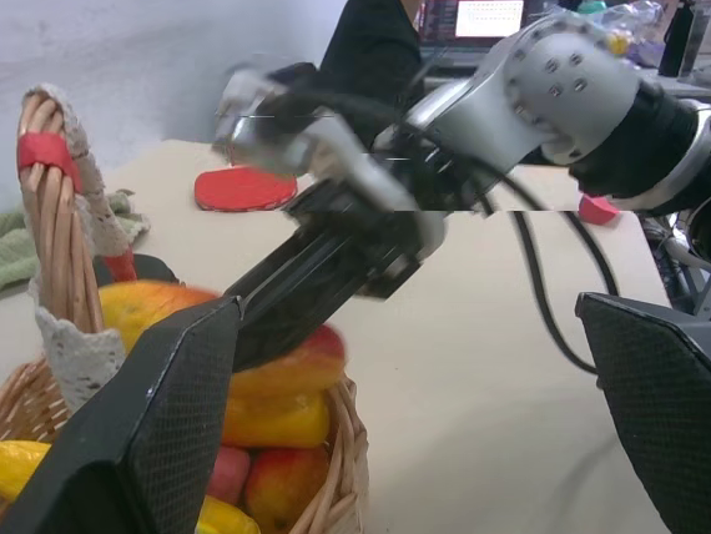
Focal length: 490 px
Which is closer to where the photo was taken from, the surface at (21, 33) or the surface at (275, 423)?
the surface at (275, 423)
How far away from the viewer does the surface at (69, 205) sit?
about 15.5 centimeters
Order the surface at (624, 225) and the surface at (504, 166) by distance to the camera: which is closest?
the surface at (504, 166)
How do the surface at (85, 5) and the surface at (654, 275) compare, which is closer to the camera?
the surface at (654, 275)
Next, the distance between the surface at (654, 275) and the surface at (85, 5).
about 92.5 centimeters
